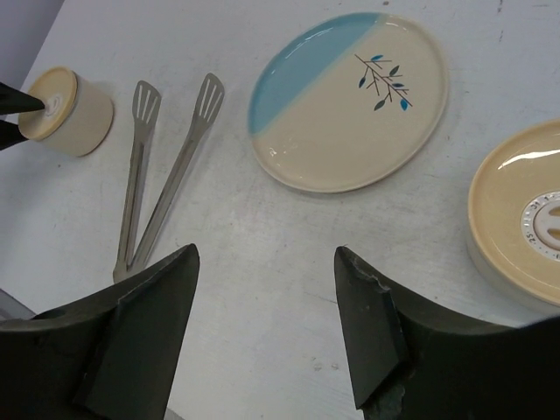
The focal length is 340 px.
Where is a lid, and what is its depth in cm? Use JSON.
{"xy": [55, 87], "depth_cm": 48.2}
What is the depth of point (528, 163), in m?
0.211
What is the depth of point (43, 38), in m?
0.743
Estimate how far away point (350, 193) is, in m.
0.328
